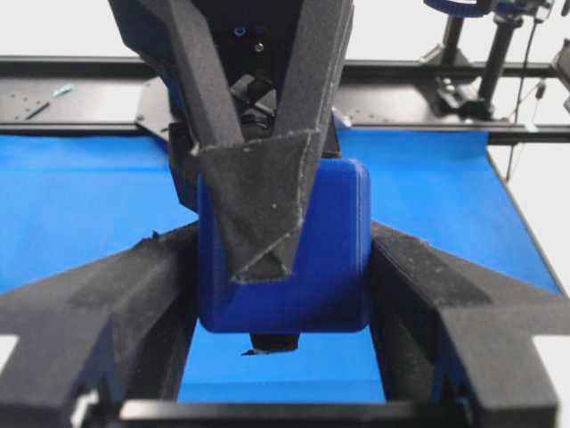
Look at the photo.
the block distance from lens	13cm.
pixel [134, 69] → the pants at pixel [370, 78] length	No pants in this image.
